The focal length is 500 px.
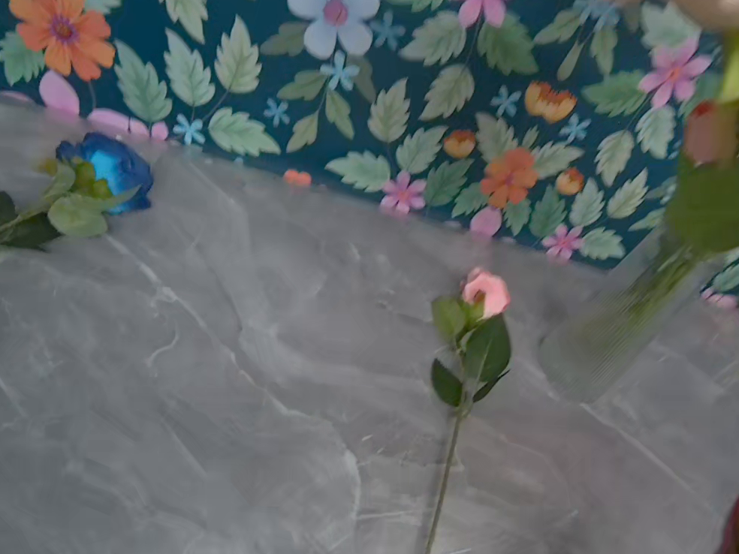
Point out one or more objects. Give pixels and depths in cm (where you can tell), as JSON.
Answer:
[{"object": "clear glass", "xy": [601, 340]}, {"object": "thin pink bud", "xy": [483, 291], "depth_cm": 52.9}]

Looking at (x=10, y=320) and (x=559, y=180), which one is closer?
(x=10, y=320)

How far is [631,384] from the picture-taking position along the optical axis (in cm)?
55.9

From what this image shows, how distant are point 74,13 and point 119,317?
11.45 inches

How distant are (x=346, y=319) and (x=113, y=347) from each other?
0.19 meters

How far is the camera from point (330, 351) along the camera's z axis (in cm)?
47.7

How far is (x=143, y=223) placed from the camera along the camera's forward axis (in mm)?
519

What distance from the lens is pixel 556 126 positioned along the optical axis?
0.58 metres

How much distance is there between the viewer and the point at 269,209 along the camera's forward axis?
0.58 m

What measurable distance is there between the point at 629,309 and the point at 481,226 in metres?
0.26

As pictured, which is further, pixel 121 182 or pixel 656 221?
pixel 656 221

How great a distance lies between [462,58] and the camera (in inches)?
21.12

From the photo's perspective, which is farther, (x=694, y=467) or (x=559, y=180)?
(x=559, y=180)

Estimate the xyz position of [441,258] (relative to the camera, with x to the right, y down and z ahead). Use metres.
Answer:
(0.090, -0.020, 0.607)

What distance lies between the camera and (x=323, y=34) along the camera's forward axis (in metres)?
0.54

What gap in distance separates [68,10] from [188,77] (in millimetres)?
108

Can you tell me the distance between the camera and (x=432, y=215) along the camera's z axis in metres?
0.67

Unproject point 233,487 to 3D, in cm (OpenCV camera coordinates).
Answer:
(-9.5, 14.5, 37.7)
